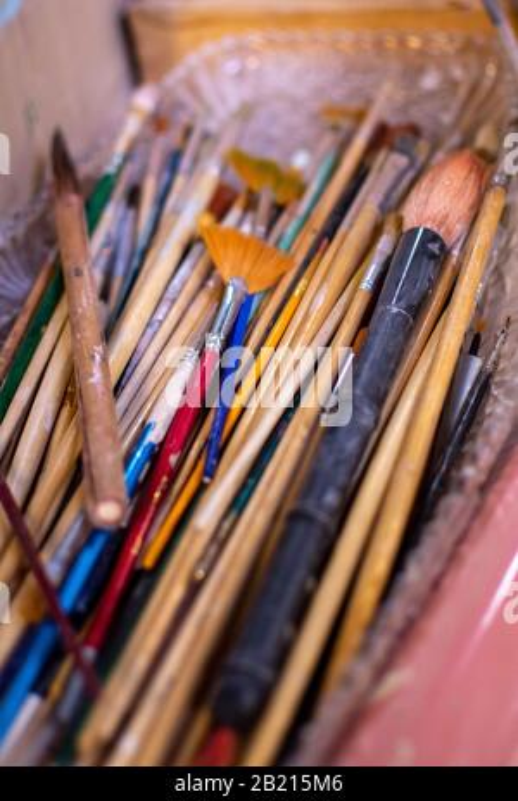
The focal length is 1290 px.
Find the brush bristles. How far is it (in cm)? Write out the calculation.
Pixel: (448, 197)
Edges: (406, 230), (475, 156)
Span in pixels = √((475 − 406)² + (230 − 156)²) = 101 px
Real span ≈ 3.7 cm
Distance = focal length × real span ÷ span in pixels = 1290 × 3.7 ÷ 101 = 47.3 cm
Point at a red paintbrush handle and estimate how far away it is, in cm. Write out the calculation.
Pixel: (154, 496)
Edges: (92, 648), (213, 347)
Span in pixels = √((213 − 92)² + (648 − 347)²) = 324 px
Real span ≈ 10.7 cm
Distance = focal length × real span ÷ span in pixels = 1290 × 10.7 ÷ 324 = 42.6 cm
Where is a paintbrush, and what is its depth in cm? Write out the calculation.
Pixel: (349, 442)
Edges: (230, 722), (463, 152)
Span in pixels = √((463 − 230)² + (722 − 152)²) = 616 px
Real span ≈ 19.5 cm
Distance = focal length × real span ÷ span in pixels = 1290 × 19.5 ÷ 616 = 40.8 cm
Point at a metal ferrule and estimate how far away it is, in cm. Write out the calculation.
Pixel: (227, 313)
Edges: (213, 347), (240, 278)
Span in pixels = √((240 − 213)² + (347 − 278)²) = 74 px
Real span ≈ 2.7 cm
Distance = focal length × real span ÷ span in pixels = 1290 × 2.7 ÷ 74 = 47.1 cm
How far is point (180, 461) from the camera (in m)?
0.43
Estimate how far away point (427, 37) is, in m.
0.57
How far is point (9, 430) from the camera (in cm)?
45.2
